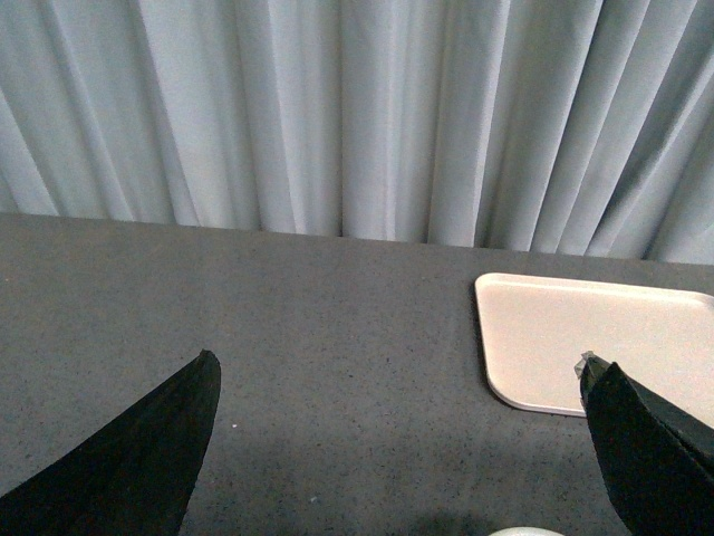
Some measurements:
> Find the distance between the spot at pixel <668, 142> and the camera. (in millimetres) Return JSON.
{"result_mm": 542}
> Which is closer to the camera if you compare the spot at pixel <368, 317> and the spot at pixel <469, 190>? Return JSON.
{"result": "spot at pixel <368, 317>"}
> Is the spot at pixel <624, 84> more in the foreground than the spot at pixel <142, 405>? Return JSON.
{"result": false}
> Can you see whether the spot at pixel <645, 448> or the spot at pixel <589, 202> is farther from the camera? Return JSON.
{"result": "spot at pixel <589, 202>"}
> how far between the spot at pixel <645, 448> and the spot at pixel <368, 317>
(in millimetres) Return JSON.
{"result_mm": 432}
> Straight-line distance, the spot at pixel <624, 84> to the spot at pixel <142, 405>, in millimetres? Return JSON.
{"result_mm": 600}
